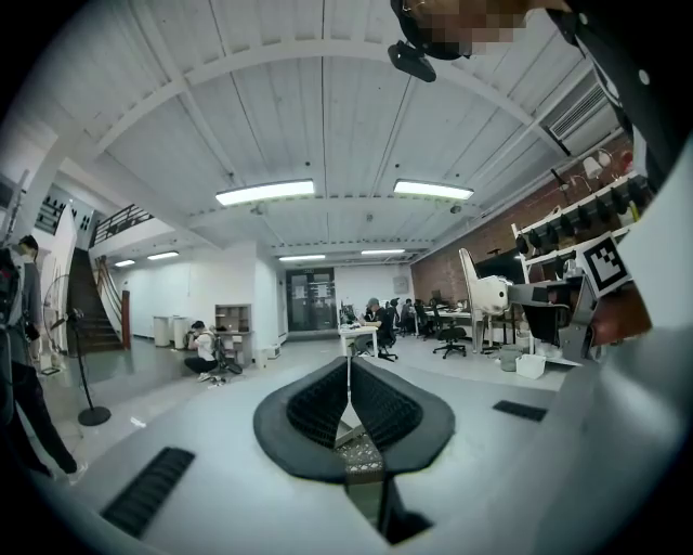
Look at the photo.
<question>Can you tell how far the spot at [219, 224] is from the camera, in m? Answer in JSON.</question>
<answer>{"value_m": 2.706}</answer>
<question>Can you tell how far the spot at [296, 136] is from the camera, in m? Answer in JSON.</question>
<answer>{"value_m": 1.359}</answer>
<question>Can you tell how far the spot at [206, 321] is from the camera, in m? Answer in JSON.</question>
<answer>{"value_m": 2.991}</answer>
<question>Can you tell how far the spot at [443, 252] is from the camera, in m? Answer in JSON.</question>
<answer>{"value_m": 4.260}</answer>
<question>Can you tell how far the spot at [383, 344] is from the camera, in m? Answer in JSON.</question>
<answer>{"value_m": 2.755}</answer>
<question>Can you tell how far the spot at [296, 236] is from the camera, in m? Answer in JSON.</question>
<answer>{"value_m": 3.807}</answer>
